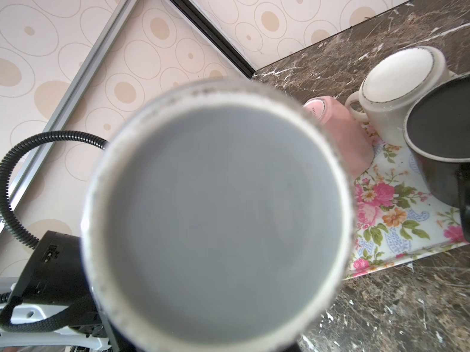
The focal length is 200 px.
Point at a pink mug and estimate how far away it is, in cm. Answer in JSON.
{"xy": [348, 134], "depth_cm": 25.5}
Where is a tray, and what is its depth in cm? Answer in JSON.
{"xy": [408, 227], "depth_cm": 23.2}
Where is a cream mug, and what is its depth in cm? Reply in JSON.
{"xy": [414, 70], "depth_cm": 21.6}
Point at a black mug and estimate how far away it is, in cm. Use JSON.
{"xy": [467, 127], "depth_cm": 15.4}
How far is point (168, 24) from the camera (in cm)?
65.1
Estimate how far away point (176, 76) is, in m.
0.687
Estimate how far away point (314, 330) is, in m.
0.265
